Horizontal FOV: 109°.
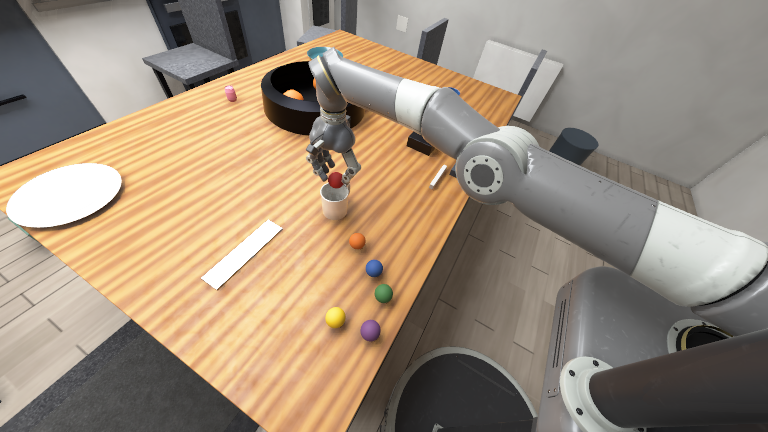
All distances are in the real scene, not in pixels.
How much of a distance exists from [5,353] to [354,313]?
163.9cm

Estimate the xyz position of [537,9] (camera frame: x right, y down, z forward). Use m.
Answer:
(1.277, -1.718, 2.299)

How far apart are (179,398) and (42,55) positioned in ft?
6.954

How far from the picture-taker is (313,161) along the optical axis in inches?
29.86

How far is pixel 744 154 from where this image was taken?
220.3 centimetres

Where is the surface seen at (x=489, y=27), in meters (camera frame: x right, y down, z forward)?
(0.970, -1.733, 2.541)

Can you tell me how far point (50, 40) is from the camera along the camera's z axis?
1616mm

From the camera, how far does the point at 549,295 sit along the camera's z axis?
5.523 feet

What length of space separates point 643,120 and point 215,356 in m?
3.403

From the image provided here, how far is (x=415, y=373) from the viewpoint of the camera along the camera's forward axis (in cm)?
109.3

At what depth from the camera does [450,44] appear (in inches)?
109.89

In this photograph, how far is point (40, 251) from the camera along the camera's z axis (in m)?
1.467

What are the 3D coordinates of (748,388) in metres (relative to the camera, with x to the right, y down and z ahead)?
(0.244, 0.115, 0.185)

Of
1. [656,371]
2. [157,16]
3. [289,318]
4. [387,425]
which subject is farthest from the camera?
[157,16]

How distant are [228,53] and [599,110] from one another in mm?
3176

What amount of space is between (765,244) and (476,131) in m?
0.319

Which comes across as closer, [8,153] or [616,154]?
[8,153]

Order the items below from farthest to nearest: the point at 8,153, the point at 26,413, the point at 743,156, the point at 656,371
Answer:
the point at 743,156 → the point at 8,153 → the point at 26,413 → the point at 656,371

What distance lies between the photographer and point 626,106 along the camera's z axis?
2.415 meters

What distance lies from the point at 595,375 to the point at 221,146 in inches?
48.03

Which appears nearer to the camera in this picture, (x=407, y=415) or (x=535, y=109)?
(x=407, y=415)

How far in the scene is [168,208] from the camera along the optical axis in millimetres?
854
